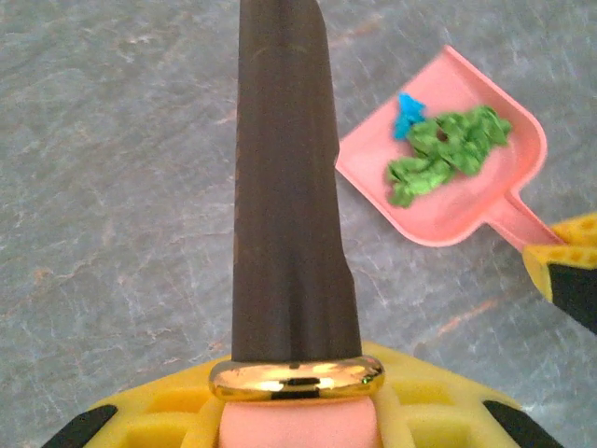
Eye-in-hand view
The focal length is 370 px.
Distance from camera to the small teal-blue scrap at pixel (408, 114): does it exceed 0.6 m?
No
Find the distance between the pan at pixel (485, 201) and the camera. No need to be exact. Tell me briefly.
It's 0.30 m away.
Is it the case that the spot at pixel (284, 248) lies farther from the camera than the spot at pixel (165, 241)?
No
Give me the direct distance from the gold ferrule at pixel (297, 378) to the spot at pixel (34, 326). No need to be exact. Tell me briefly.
0.38 m
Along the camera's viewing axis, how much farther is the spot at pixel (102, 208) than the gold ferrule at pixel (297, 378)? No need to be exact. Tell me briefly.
The spot at pixel (102, 208) sits 0.29 m further back.
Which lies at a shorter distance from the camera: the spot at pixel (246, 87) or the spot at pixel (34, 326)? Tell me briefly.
the spot at pixel (246, 87)
